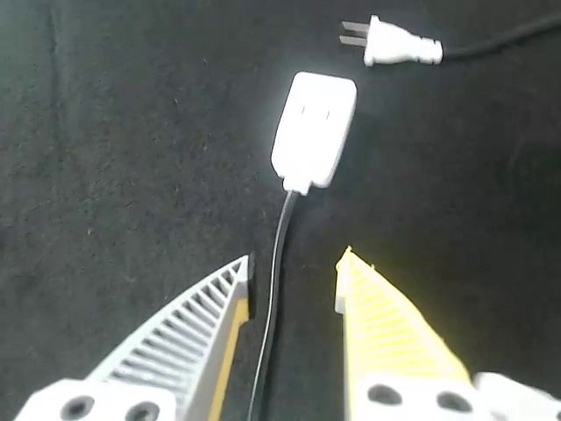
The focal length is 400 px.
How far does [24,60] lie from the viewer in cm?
25.5

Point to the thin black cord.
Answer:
(278, 245)

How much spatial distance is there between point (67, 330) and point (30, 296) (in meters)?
0.03

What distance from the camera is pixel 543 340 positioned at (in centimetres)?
16.0

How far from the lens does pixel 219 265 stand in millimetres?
190

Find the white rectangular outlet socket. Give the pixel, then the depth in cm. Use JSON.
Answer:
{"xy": [314, 131], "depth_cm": 18.8}

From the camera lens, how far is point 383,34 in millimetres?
212

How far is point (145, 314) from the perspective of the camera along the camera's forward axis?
0.611ft

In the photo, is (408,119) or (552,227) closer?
(552,227)

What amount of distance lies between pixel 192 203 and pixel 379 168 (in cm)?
9.6

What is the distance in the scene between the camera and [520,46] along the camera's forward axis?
21.2 cm

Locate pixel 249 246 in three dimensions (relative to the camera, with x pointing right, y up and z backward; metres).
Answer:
(-0.011, -0.019, -0.191)

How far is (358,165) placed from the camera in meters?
0.20

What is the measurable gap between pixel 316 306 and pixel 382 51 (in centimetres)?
13.8

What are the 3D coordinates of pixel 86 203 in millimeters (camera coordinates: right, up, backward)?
(-98, 1, -211)

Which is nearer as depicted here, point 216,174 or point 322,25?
point 216,174

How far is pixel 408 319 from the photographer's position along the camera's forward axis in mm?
95

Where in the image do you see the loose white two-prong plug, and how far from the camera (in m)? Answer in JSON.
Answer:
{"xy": [394, 48], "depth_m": 0.212}

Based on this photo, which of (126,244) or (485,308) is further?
(126,244)
